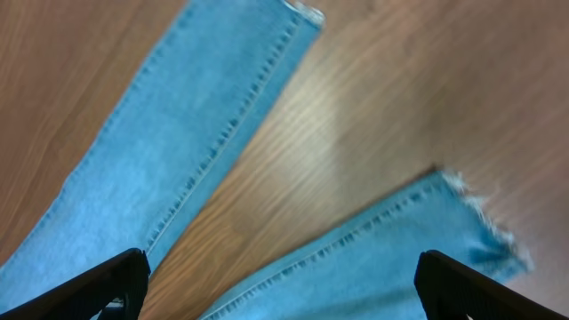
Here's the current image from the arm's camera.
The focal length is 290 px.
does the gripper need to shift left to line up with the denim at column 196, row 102 Yes
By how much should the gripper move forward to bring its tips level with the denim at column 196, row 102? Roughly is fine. Still 26 cm.
